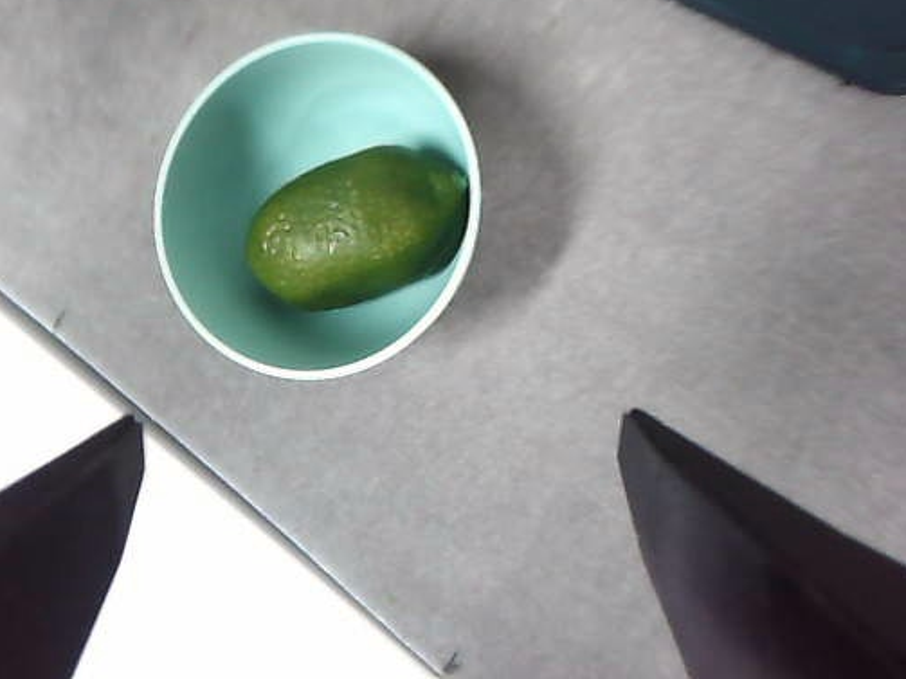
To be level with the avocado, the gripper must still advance 5.9 inches.
